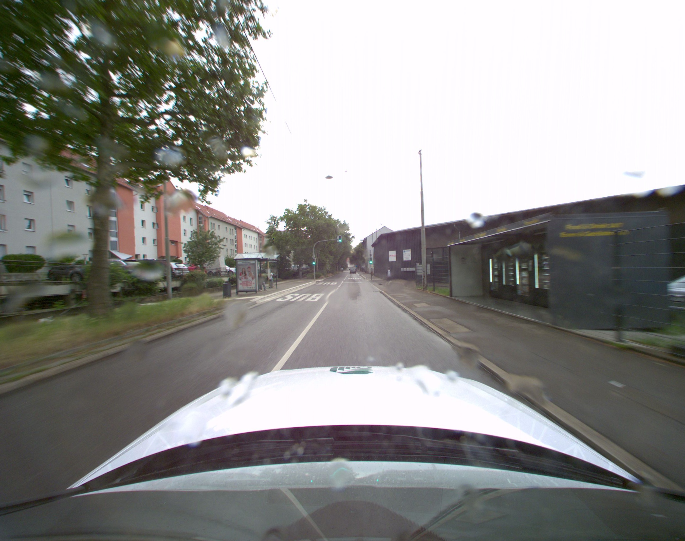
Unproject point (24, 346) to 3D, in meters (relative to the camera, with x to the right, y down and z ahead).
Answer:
(-5.32, 1.27, 4.22)

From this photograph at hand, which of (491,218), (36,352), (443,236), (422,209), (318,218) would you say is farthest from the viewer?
(318,218)

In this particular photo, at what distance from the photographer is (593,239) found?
18.8ft

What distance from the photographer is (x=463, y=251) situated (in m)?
11.8

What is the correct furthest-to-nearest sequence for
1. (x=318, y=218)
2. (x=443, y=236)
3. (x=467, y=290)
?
(x=318, y=218) → (x=443, y=236) → (x=467, y=290)

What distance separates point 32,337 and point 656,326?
41.5 ft

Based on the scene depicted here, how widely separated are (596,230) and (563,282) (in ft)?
4.44

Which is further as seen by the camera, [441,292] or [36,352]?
[441,292]

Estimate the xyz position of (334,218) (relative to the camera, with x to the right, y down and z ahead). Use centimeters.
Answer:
(-250, -1002, 5165)

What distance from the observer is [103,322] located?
19.5ft

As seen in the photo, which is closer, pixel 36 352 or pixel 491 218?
pixel 36 352

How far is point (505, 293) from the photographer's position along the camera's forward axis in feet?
38.5

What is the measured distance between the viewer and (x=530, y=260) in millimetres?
8514

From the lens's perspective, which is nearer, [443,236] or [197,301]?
[197,301]

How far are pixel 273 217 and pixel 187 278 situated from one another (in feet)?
107

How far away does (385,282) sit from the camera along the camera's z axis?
2931 centimetres

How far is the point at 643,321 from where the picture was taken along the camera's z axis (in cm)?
566

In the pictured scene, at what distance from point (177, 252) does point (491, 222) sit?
4962 centimetres

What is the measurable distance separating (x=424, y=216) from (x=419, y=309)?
8.11 metres

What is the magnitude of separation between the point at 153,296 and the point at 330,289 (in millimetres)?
11963

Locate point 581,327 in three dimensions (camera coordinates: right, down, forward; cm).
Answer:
(555, 138, 608)

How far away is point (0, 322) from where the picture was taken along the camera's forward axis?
8.31 meters

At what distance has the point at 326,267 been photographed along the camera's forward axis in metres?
50.3
